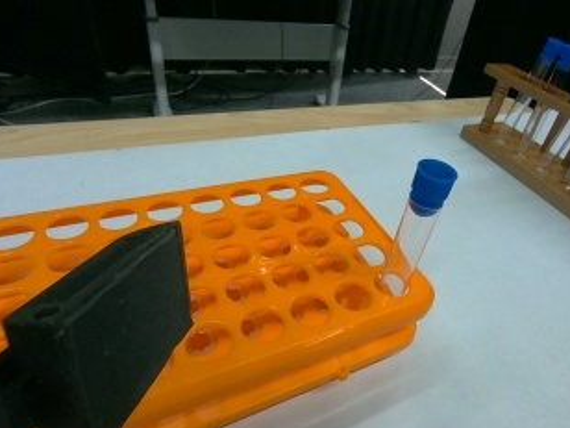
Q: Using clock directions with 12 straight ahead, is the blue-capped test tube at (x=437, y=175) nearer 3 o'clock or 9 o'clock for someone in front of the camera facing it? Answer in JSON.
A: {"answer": "9 o'clock"}
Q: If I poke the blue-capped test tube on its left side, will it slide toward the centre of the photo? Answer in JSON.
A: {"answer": "no"}
